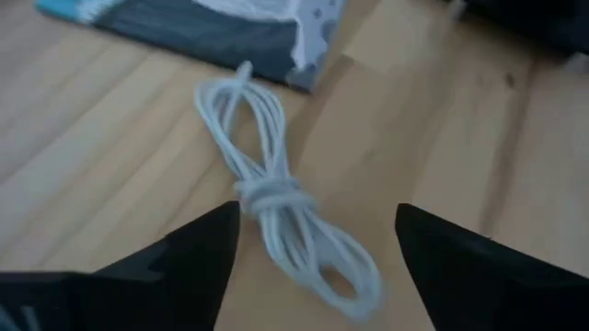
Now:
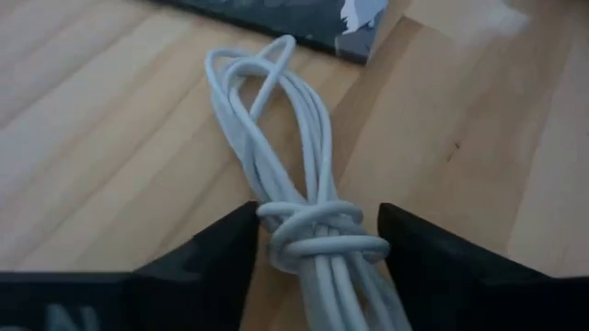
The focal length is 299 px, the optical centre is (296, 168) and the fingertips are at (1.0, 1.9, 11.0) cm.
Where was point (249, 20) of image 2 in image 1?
[226, 61]
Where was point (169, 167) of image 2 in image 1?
[166, 175]
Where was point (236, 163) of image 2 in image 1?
[219, 161]
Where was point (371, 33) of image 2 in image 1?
[315, 70]
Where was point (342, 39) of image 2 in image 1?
[292, 74]
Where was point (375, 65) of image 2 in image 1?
[317, 93]
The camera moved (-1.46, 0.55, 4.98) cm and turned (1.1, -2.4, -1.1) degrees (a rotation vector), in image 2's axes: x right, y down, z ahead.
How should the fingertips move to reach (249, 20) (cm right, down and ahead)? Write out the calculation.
Match in image 1: (226, 61)
Lens distortion: small
Without the rotation = (226, 61) rotated by (-1.1, 2.4, 1.1) degrees = (241, 67)
Parallax in y = 67 - 20 = 47 px
Pixels from centre = 67 - 168 = -101 px
Depth = (focal length × move down - pixels from centre × move ahead) / parallax = (299 × 0.55 - (-101) × 4.98) / 47 = (164.45 - (-502.98)) / 47 = 667.43 / 47 = 14.2 cm
Right of the camera = (x - centre x) × depth / focal length = (249 - 296) × 14.2 / 299 = -2.2 cm
Down from the camera = (y - centre y) × depth / focal length = (20 - 168) × 14.2 / 299 = -7.0 cm
Offset = (right, down, depth) - fingertips = (-2.2, -7.0, 14.2) - (1.0, 1.9, 11.0) = (-3.2, -8.9, 3.2) cm
If I closed now, would that point be between the fingertips? no
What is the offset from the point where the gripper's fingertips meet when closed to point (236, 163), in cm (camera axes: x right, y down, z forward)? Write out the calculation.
Match in image 1: (219, 161)
Lens distortion: small, but there's too little parallax to triangulate reliably
Depth by eye ≈ 11.2 cm
Right of the camera = (x - centre x) × depth / focal length = (236 - 296) × 11.2 / 299 = -2.2 cm
Down from the camera = (y - centre y) × depth / focal length = (163 - 168) × 11.2 / 299 = -0.2 cm
Offset = (right, down, depth) - fingertips = (-2.2, -0.2, 11.2) - (1.0, 1.9, 11.0) = (-3.2, -2.1, 0.2) cm
If I closed now, would that point be between the fingertips? no
